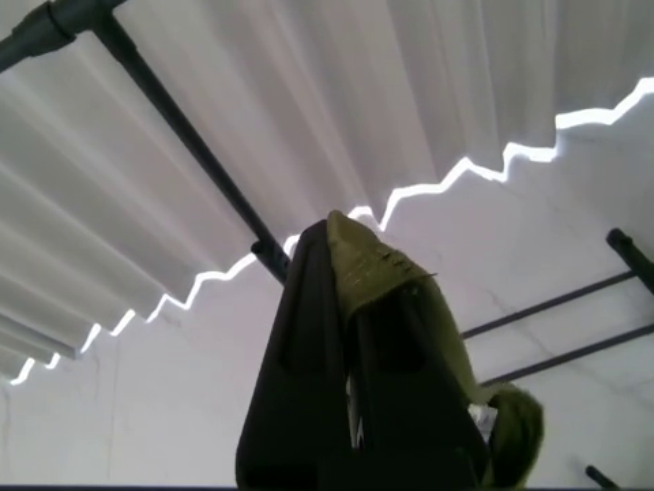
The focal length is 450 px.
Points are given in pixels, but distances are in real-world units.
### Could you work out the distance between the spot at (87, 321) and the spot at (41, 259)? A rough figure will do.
38 cm

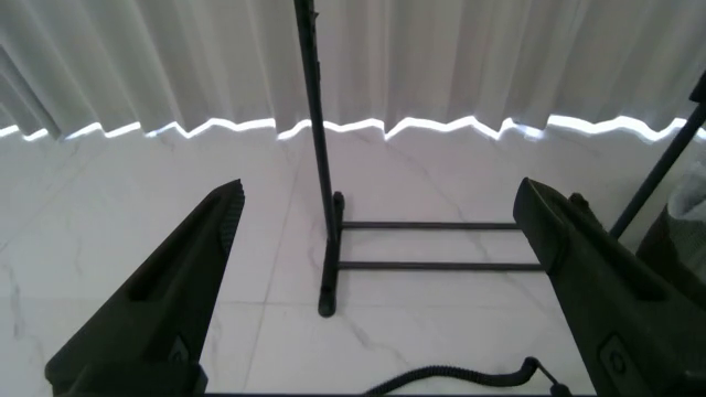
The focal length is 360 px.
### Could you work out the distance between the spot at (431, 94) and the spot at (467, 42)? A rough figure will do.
22 cm

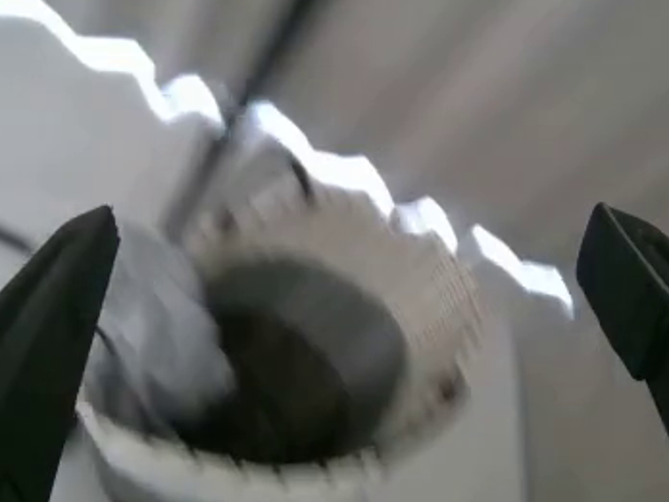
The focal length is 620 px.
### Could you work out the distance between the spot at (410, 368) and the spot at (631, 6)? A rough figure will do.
74 cm

